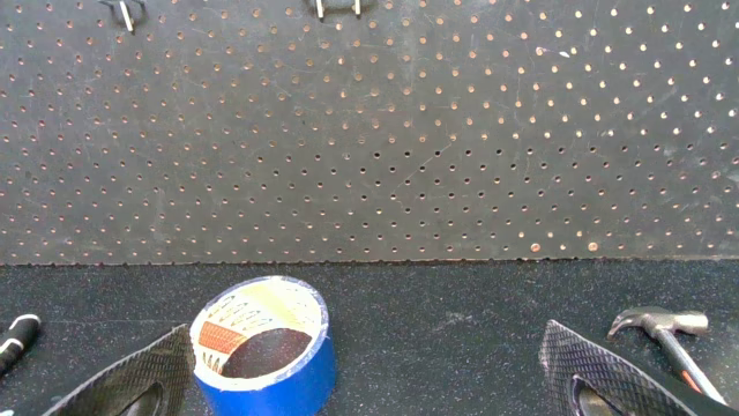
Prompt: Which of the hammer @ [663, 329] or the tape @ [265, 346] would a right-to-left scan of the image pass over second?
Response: the tape

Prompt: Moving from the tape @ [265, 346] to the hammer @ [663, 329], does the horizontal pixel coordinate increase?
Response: yes

